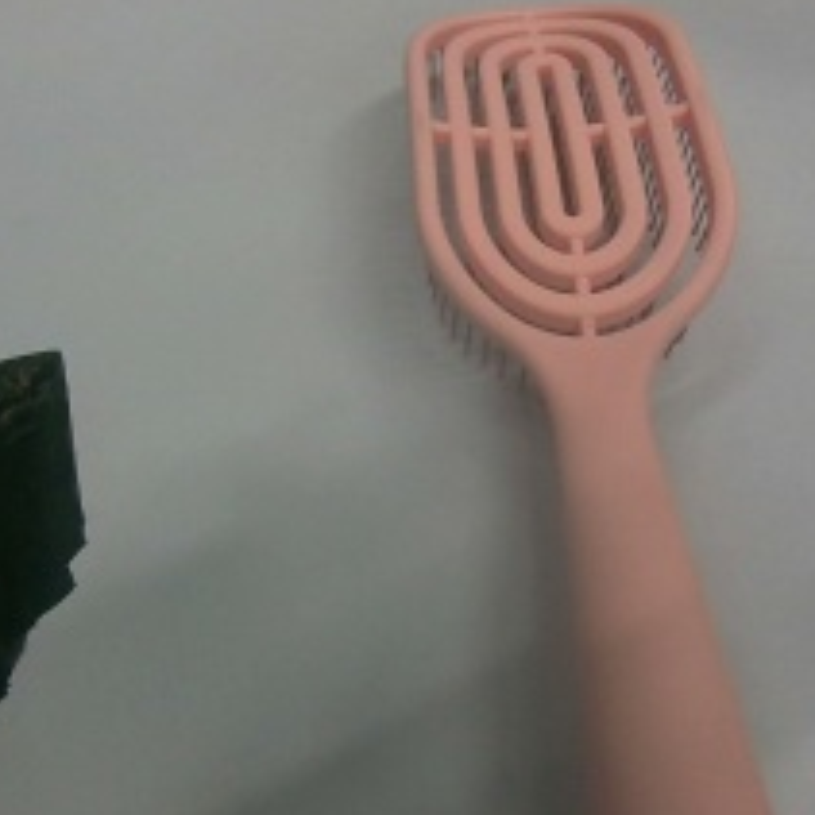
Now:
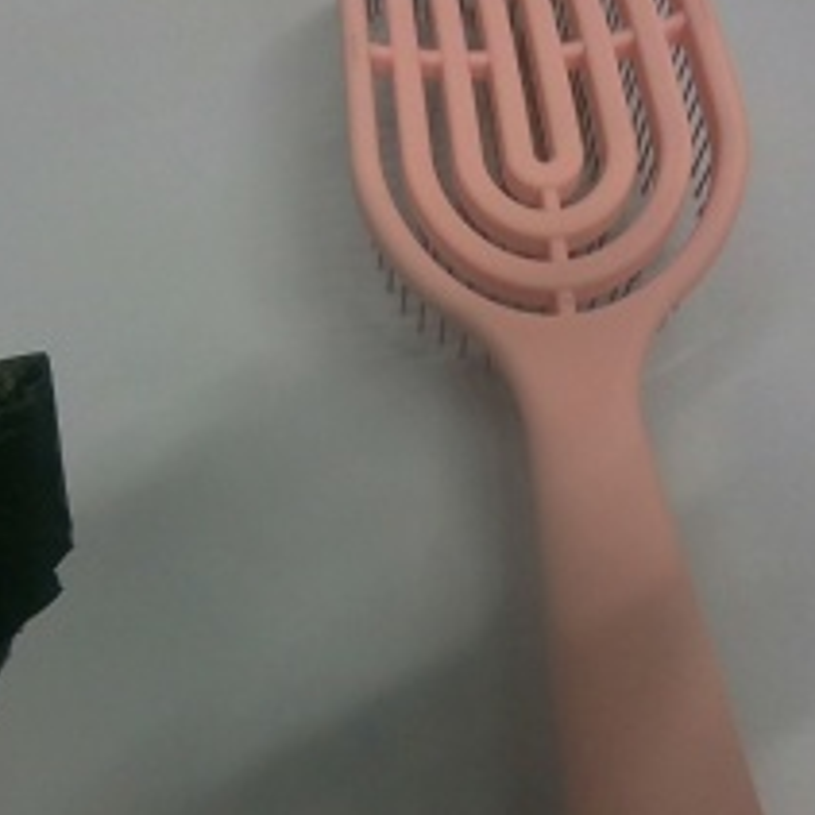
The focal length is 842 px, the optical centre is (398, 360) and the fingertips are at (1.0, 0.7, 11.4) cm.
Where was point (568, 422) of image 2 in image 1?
[590, 423]
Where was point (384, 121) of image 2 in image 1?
[443, 181]
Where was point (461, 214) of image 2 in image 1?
[504, 255]
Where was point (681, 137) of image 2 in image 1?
[685, 201]
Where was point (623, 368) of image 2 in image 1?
[636, 382]
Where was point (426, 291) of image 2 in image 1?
[473, 315]
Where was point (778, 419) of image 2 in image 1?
[770, 437]
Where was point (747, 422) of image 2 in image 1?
[743, 439]
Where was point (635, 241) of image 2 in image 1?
[646, 279]
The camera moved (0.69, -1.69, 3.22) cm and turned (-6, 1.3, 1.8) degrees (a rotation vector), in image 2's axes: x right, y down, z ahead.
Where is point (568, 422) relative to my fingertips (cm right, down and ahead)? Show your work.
In image 1: (590, 423)
Lens distortion: small
With the camera's turn undone = (590, 423) rotated by (6, -1.3, -1.8) degrees = (570, 329)
Parallax in y = 329 - 422 = -93 px
Pixels from centre = 329 - 360 = -31 px
Depth = (focal length · move down - pixels from centre · move ahead) / parallax = (842 · (-1.69) - (-31) · 3.22) / (-93) = (-1422.98 - (-99.82)) / (-93) = -1323.16 / (-93) = 14.2 cm
Right of the camera = (x - centre x) · depth / focal length = (568 - 398) · 14.2 / 842 = 2.9 cm
Down from the camera = (y - centre y) · depth / focal length = (422 - 360) · 14.2 / 842 = 1.0 cm
Offset = (right, down, depth) - fingertips = (2.9, 1.0, 14.2) - (1.0, 0.7, 11.4) = (1.9, 0.3, 2.8) cm
Would closing now pinch that exact spot? no
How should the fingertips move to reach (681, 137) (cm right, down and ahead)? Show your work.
In image 1: (685, 201)
Lens distortion: small
With the camera's turn undone = (685, 201) rotated by (6, -1.3, -1.8) degrees = (664, 100)
Parallax in y = 100 - 137 = -37 px
Pixels from centre = 100 - 360 = -260 px
Depth = (focal length · move down - pixels from centre · move ahead) / parallax = (842 · (-1.69) - (-260) · 3.22) / (-37) = (-1422.98 - (-837.2)) / (-37) = -585.78 / (-37) = 15.8 cm
Right of the camera = (x - centre x) · depth / focal length = (681 - 398) · 15.8 / 842 = 5.3 cm
Down from the camera = (y - centre y) · depth / focal length = (137 - 360) · 15.8 / 842 = -4.2 cm
Offset = (right, down, depth) - fingertips = (5.3, -4.2, 15.8) - (1.0, 0.7, 11.4) = (4.3, -4.9, 4.4) cm
Would closing now pinch that exact spot? no
